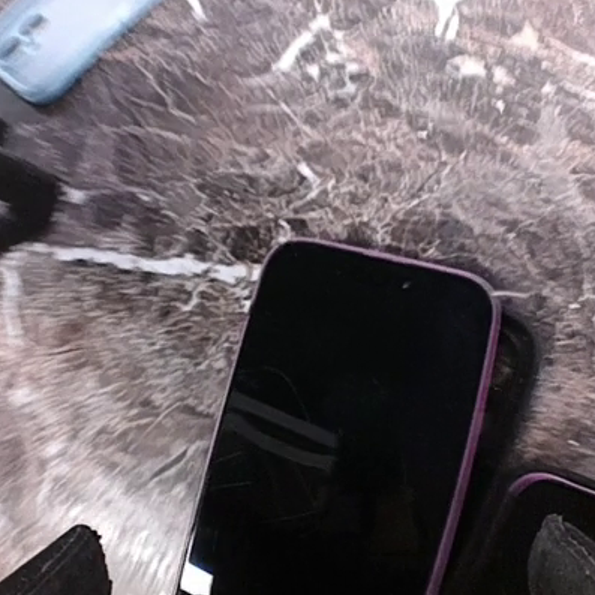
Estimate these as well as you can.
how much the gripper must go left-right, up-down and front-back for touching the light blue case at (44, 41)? left 14 centimeters, up 12 centimeters, forward 19 centimeters
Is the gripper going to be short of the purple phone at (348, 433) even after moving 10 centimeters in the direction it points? no
